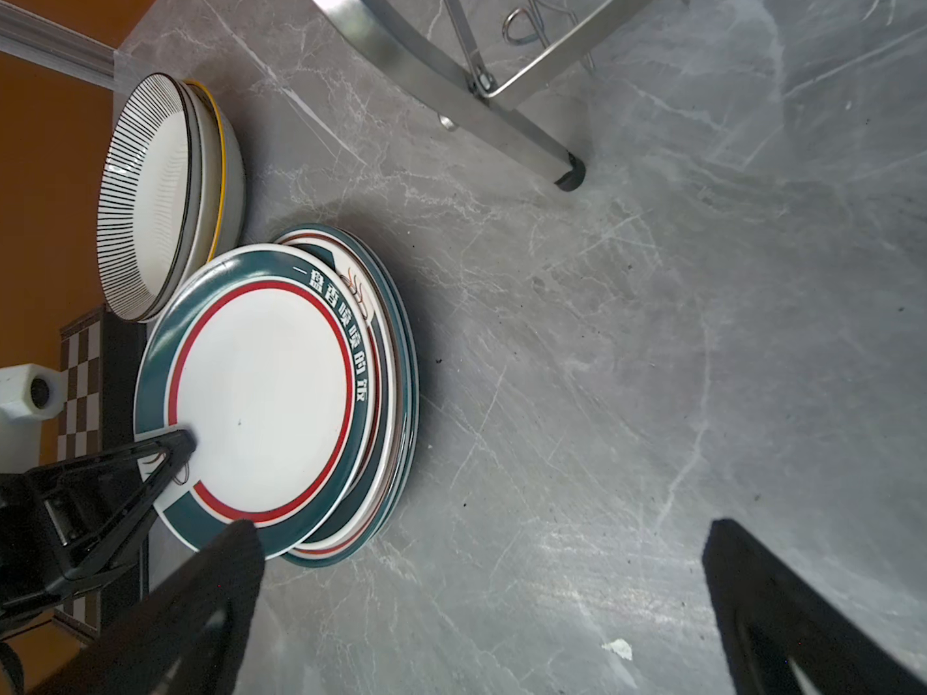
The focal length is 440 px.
(1) Shift the hand to face the dish rack near <475, 103>: how much over and up or down?
Solution: 0.3 inches left and 3.0 inches up, roughly.
(2) From the tips of the fingers, how far is it to the plate near <258, 370>?
Solution: 10.5 inches from the fingertips.
(3) How far does the TCP still need to travel forward to reach the level of the dish rack near <475, 103>?
Solution: Something like 3.9 inches.
